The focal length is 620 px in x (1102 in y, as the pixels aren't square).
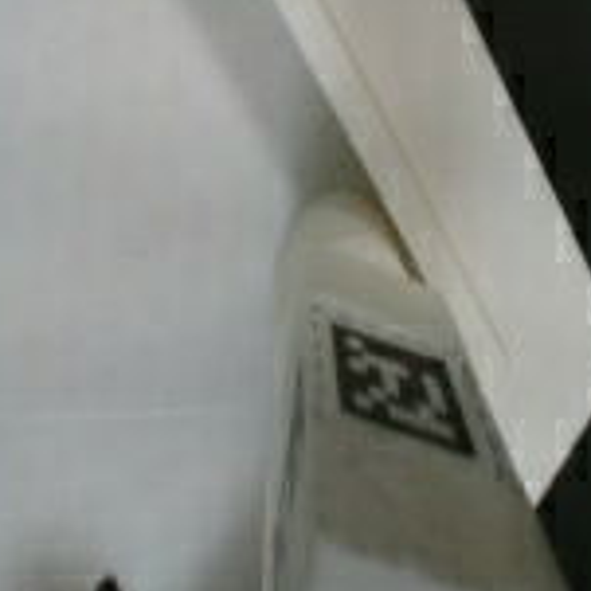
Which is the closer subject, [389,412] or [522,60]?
[389,412]

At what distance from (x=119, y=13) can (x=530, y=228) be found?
0.096m

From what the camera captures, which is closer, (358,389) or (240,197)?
(358,389)

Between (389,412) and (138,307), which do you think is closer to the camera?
(389,412)

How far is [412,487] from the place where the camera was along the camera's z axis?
77 millimetres

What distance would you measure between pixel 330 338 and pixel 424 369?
16 millimetres

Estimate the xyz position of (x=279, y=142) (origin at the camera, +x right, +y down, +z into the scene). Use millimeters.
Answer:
(-4, -21, 152)

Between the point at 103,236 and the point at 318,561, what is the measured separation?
4.10 inches

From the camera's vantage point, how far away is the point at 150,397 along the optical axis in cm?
16.1

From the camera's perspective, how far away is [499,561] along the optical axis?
0.233 ft

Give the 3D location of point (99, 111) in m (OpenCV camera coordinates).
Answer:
(-0.045, -0.024, 0.149)

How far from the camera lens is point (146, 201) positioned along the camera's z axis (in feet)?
0.501

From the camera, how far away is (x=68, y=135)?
0.149m

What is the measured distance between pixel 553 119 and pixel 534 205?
0.032m

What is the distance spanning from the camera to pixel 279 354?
0.464ft

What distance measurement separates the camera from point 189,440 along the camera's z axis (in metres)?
0.164

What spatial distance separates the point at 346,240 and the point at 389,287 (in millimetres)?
15

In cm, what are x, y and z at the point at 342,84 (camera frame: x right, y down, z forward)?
(1.0, -2.4, 12.5)

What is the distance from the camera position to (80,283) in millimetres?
155

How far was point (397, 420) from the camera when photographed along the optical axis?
0.287 feet
